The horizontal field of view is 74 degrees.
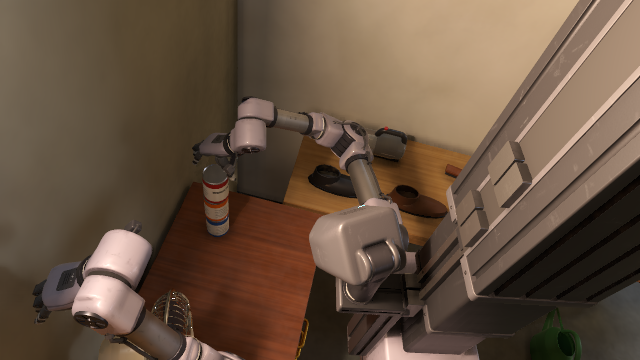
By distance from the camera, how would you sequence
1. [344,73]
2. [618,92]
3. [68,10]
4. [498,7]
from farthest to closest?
1. [344,73]
2. [498,7]
3. [68,10]
4. [618,92]

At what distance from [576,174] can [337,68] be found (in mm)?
1490

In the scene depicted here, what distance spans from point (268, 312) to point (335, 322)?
3.201 feet

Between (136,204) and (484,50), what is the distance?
1286 mm

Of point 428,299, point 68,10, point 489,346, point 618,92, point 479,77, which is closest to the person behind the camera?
point 618,92

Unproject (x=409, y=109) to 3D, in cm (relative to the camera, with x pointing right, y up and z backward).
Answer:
(38.6, 30.4, -184.1)

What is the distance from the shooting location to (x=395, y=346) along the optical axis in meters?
0.74

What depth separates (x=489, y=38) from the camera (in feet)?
4.98

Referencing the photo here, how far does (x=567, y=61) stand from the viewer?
1.173ft

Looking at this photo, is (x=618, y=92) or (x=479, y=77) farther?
(x=479, y=77)

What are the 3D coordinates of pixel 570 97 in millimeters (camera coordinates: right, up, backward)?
(205, 67, -349)

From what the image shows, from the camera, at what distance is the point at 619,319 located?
248.6 centimetres

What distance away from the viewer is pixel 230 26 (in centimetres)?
159.6

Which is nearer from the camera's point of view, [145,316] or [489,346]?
[145,316]

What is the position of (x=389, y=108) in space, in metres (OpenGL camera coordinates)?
(0.302, 0.311, -1.859)

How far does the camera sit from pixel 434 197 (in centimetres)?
178.0

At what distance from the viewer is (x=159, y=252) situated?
4.561ft

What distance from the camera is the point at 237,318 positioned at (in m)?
1.30

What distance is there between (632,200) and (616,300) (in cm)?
280.8

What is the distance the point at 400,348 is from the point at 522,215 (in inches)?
16.92

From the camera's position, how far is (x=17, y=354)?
799 mm

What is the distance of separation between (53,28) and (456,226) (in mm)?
678

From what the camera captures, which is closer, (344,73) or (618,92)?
(618,92)
